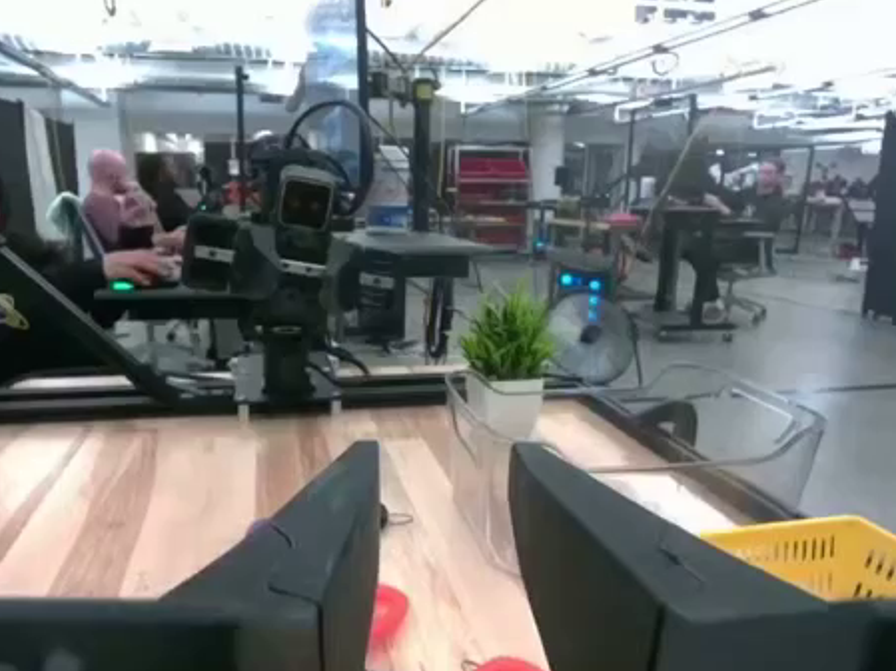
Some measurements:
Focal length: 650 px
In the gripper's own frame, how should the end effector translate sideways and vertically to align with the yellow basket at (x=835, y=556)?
right by 27.8 cm, then down by 21.0 cm
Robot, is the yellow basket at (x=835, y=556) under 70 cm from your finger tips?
yes
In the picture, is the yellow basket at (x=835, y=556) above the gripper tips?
no
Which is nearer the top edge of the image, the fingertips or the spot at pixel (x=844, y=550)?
the fingertips
